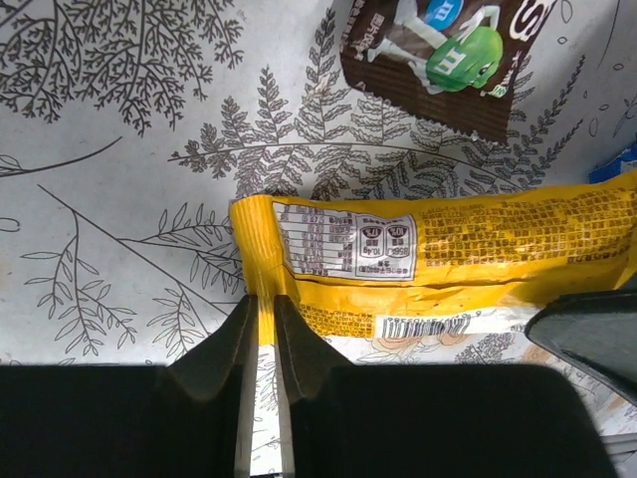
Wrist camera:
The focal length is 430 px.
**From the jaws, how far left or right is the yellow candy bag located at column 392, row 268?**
38 mm right, approximately.

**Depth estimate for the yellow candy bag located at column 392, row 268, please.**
Roughly 126 mm from the viewpoint.

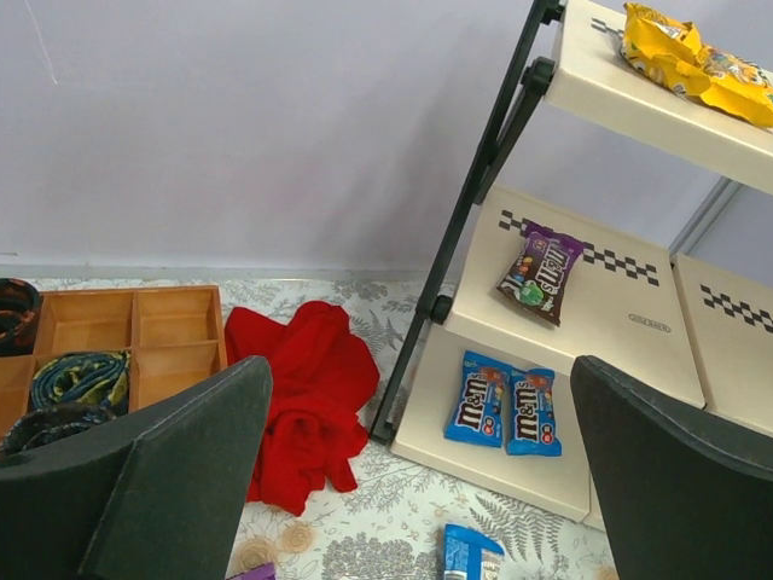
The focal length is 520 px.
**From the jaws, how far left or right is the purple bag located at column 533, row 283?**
93 mm right, approximately.

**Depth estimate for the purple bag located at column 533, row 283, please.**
Roughly 464 mm from the viewpoint.

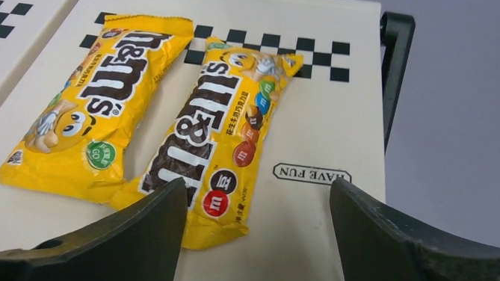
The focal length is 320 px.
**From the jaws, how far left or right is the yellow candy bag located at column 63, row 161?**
91 mm left, approximately.

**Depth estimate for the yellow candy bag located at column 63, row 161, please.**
Roughly 151 mm from the viewpoint.

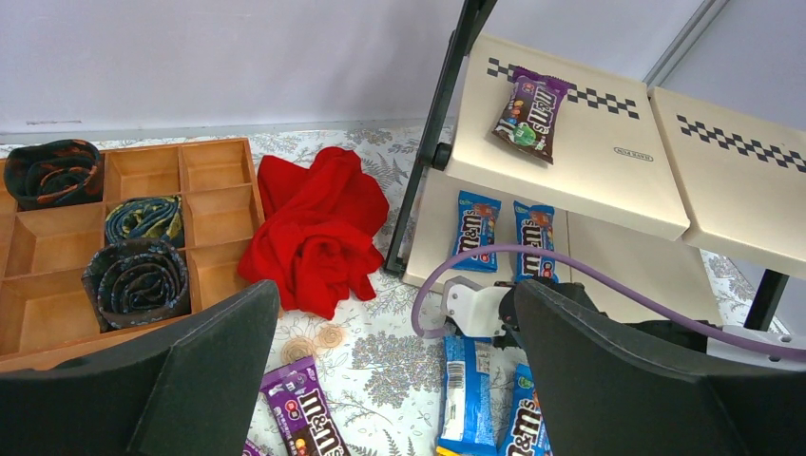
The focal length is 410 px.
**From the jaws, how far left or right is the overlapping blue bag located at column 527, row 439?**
135 mm right, approximately.

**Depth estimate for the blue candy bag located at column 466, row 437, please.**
Roughly 435 mm from the viewpoint.

